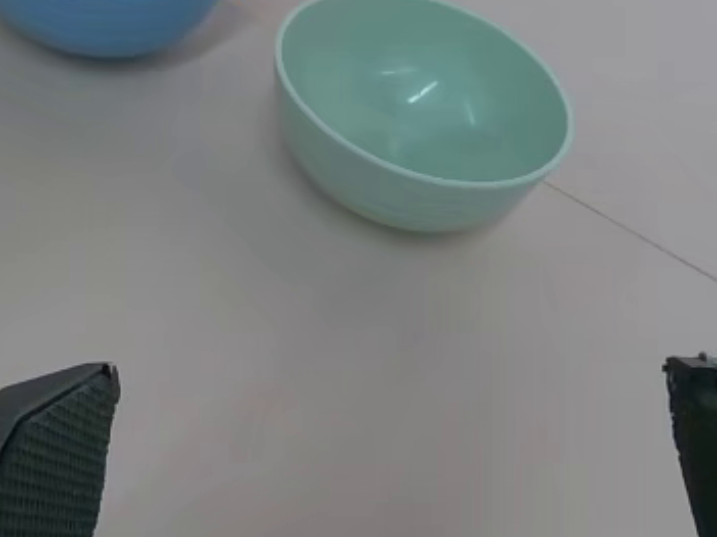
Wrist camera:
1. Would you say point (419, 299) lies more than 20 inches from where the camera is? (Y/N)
N
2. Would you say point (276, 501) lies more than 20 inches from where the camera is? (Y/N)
N
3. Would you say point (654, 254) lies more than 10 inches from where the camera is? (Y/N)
Y
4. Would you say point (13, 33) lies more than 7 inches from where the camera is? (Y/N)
Y
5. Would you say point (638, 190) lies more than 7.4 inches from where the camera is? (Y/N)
Y
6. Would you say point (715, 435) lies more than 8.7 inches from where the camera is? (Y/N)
N
